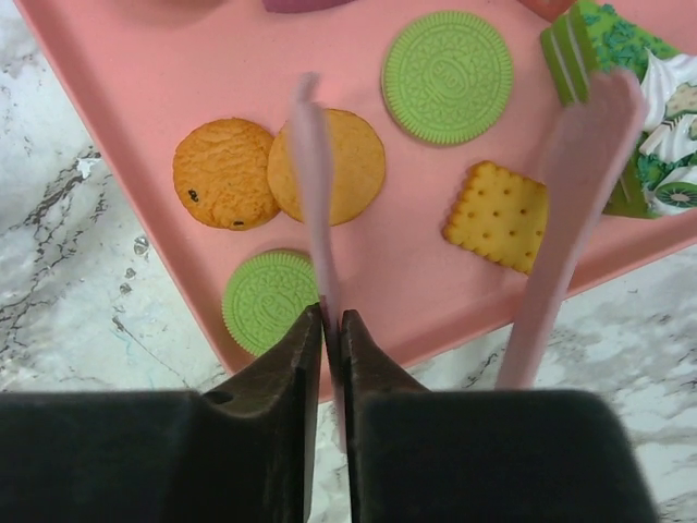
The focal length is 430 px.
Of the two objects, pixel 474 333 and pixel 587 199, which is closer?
pixel 587 199

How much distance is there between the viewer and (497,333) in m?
0.18

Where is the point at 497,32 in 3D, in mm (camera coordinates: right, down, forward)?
(50, -80, 145)

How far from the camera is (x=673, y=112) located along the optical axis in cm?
12.1

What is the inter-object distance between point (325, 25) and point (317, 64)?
0.044 ft

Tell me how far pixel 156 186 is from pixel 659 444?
0.24 metres

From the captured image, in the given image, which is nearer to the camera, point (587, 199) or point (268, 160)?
point (587, 199)

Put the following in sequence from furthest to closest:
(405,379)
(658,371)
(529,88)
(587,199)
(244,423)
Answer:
1. (658,371)
2. (529,88)
3. (587,199)
4. (405,379)
5. (244,423)

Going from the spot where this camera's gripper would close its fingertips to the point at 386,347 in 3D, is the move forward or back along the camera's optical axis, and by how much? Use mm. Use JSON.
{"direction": "forward", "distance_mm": 26}

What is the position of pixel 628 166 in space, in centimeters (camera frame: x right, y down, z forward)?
(8.7, -3.1, 13.3)

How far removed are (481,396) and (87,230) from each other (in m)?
0.18

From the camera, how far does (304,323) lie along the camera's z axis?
0.13 metres

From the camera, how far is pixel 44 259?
0.571 feet

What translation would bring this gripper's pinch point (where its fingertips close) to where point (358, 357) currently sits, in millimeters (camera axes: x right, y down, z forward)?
(7, 2, -51)

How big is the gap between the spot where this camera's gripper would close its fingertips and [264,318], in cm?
3.6

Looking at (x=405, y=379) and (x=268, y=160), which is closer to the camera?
(x=405, y=379)

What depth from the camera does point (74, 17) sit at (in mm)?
152

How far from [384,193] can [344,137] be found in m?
0.03

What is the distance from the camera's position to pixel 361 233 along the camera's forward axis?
0.17 meters

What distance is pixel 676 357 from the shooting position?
6.98 inches

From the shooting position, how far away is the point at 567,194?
13.9cm

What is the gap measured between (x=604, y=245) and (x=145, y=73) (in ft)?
0.61

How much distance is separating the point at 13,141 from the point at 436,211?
167 millimetres

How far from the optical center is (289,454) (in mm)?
74

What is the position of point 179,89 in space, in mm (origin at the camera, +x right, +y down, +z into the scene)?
(-64, -64, 156)

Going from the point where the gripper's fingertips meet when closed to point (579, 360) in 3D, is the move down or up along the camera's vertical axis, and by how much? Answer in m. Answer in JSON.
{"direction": "down", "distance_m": 0.021}

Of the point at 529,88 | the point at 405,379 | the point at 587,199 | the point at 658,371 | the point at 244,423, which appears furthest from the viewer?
the point at 658,371
